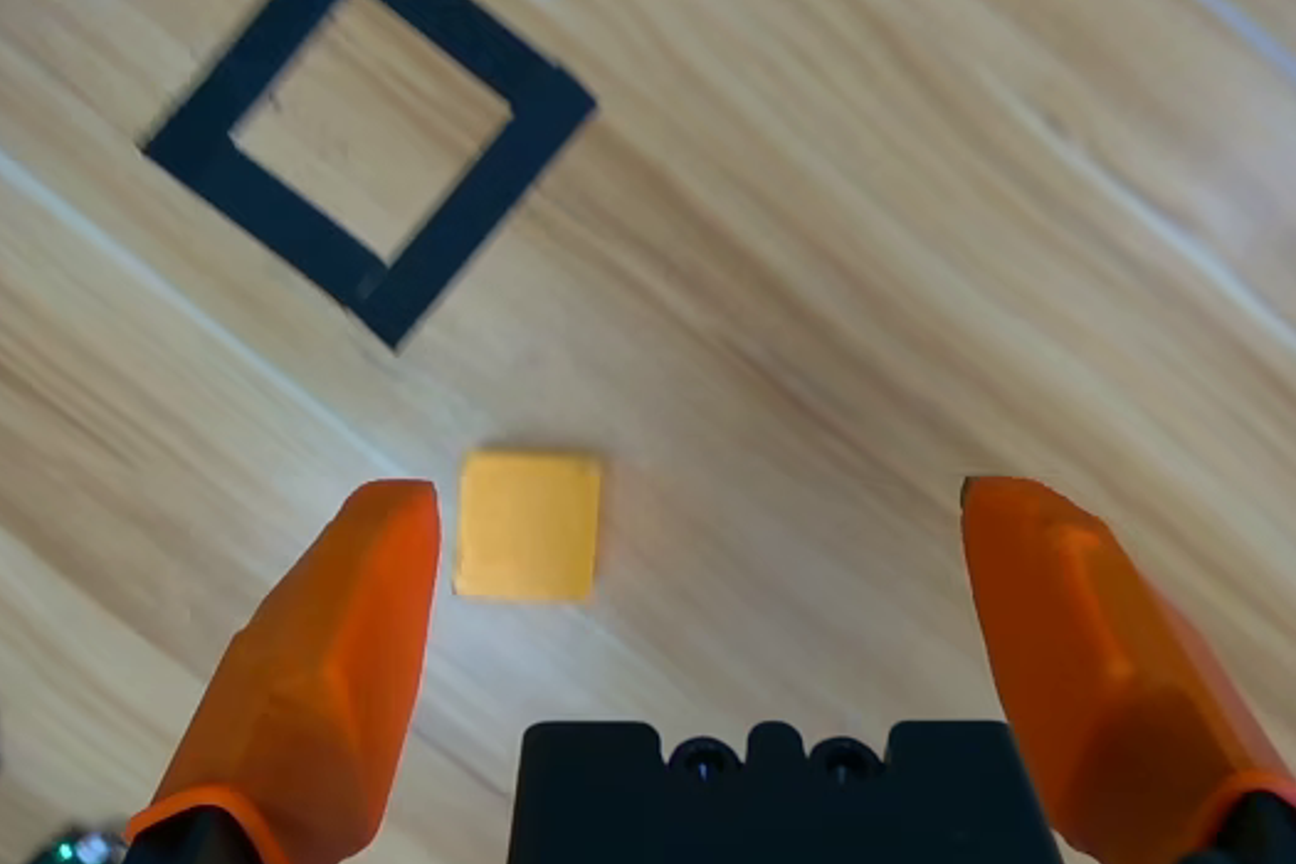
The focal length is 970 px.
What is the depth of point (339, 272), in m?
0.30
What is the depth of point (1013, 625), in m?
0.13
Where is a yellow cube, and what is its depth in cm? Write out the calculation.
Position in the image: (529, 504)
Edge pixels: (523, 602), (532, 451)
Span in pixels = √((532 - 523)² + (602 - 451)²) = 151 px
Physical span ≈ 4.2 cm
Distance = focal length × physical span / span in pixels = 970 × 4.2 / 151 = 27.0 cm
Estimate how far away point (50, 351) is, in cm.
29.8
